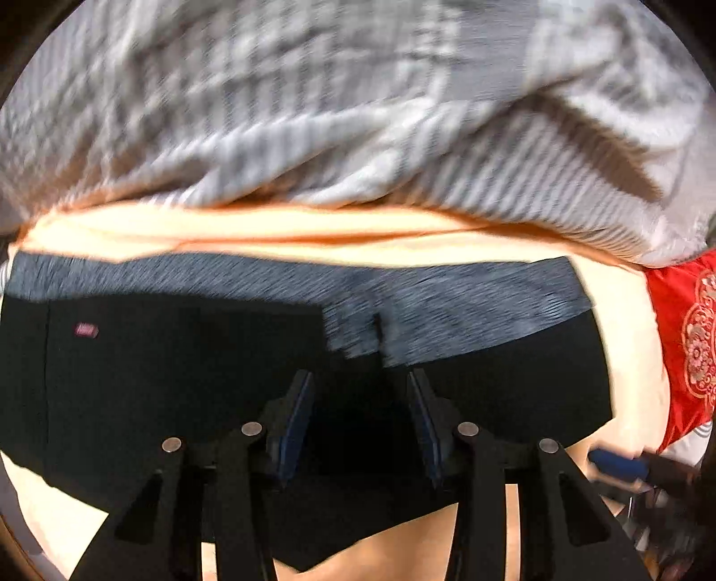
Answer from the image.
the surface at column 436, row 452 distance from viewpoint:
6.4 centimeters
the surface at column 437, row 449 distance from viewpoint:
6.5 centimeters
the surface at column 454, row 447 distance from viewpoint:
6.6 centimeters
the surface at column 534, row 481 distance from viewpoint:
5.1 centimeters
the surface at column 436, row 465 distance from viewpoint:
6.1 centimeters
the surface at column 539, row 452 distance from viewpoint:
5.6 centimeters
